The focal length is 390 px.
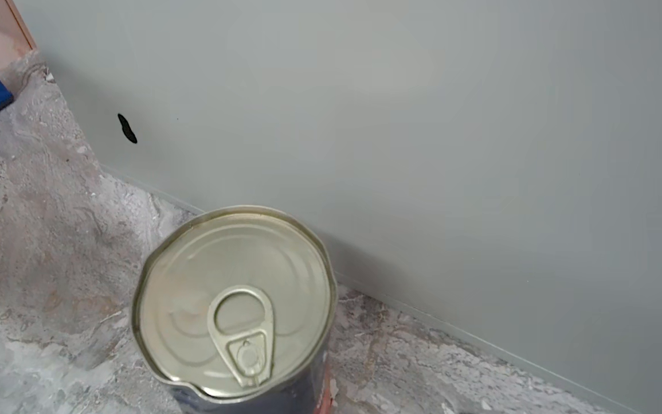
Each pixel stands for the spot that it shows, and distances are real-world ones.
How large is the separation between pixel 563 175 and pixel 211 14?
0.145 meters

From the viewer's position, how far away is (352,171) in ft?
0.612

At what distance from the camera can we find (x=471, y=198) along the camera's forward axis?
0.168 meters

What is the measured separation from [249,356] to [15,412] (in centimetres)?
19.0

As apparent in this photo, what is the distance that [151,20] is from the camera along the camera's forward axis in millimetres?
178

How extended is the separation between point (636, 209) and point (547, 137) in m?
0.035

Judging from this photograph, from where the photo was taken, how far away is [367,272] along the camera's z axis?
0.235 meters

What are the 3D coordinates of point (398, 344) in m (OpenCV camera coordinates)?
(0.036, 0.075, 0.233)

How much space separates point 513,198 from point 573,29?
59 millimetres

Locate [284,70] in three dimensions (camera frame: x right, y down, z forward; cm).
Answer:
(-2.2, -5.5, 16.5)

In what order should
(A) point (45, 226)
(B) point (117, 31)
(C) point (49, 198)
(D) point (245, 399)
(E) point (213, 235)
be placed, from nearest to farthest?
(D) point (245, 399) → (E) point (213, 235) → (B) point (117, 31) → (A) point (45, 226) → (C) point (49, 198)

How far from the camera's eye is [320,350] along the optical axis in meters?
0.120

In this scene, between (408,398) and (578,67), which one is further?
(408,398)

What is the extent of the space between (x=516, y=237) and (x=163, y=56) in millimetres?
182

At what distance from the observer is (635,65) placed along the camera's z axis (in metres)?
0.119

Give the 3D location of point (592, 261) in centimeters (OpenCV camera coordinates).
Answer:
(9.3, 1.9, 16.3)

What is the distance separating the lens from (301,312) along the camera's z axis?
0.419 feet

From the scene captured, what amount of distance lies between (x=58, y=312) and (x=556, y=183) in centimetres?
28.7

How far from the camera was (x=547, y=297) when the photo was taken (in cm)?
18.6

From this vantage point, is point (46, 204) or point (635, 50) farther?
point (46, 204)

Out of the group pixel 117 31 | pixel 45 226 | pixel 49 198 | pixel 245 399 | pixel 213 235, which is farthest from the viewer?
pixel 49 198

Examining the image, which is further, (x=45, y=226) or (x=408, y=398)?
(x=45, y=226)

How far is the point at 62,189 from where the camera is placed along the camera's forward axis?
12.17 inches
